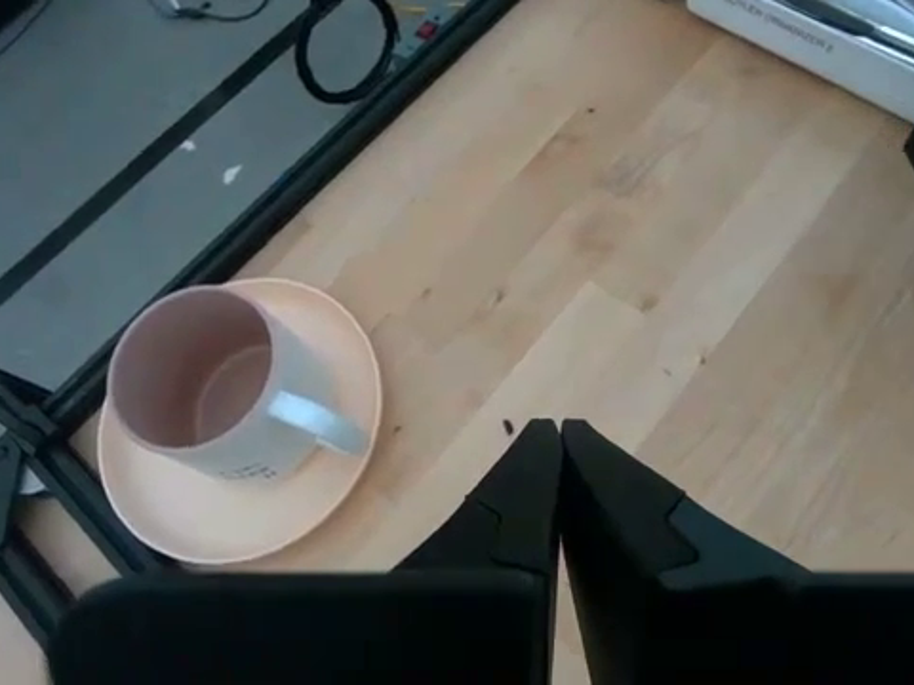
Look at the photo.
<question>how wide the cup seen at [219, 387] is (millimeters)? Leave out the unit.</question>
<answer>122</answer>
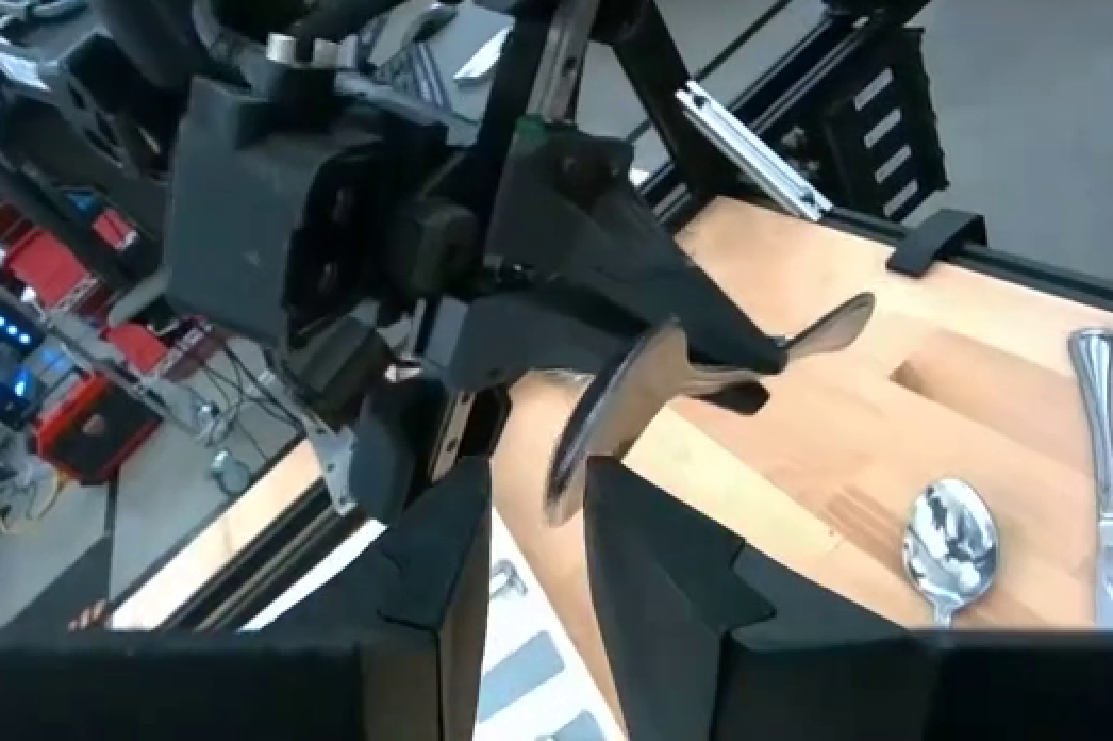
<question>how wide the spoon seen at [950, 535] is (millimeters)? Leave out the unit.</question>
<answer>43</answer>
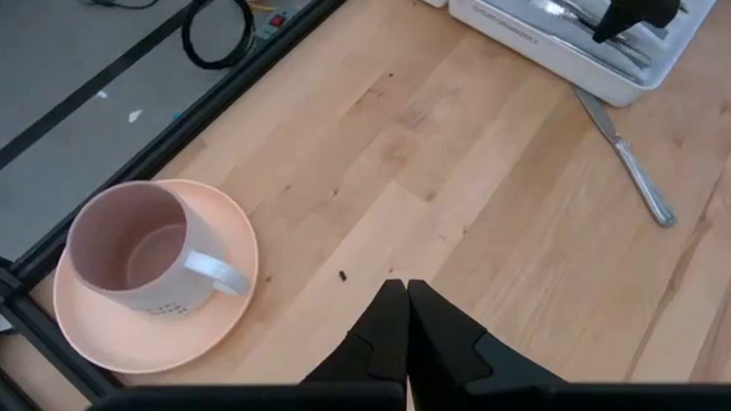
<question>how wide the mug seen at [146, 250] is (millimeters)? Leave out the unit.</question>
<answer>87</answer>
